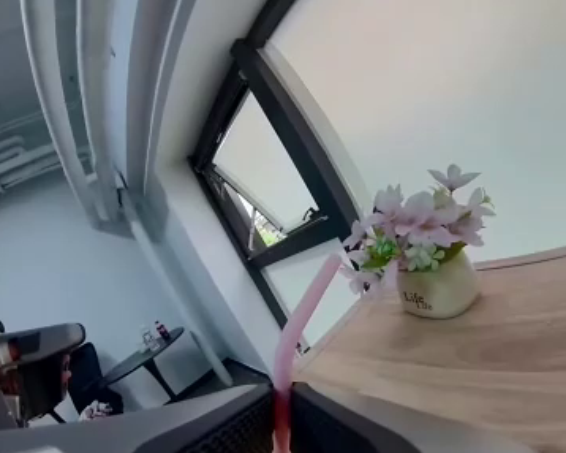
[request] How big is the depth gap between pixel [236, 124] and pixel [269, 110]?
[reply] Looks like 0.35 m.
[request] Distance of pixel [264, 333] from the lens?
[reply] It's about 1.53 m away.
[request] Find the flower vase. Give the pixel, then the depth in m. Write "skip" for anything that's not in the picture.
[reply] [432, 282], 0.28 m
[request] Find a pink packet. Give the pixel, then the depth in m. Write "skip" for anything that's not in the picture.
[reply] skip
